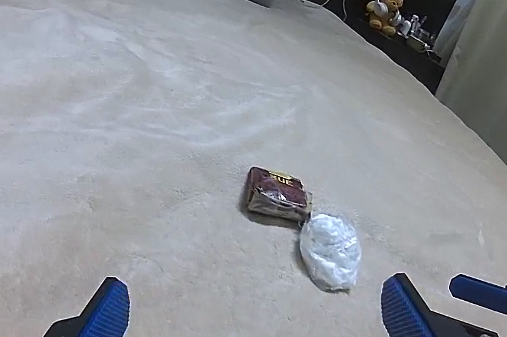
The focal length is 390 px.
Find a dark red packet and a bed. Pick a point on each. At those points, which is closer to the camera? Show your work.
Dark red packet: pixel (278, 195), depth ~ 32.2 cm
Bed: pixel (6, 141), depth ~ 26.8 cm
Comparison: 26.8 < 32.2
Answer: bed
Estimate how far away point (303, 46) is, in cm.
93.8
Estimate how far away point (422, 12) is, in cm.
204.8
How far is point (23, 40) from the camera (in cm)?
42.1
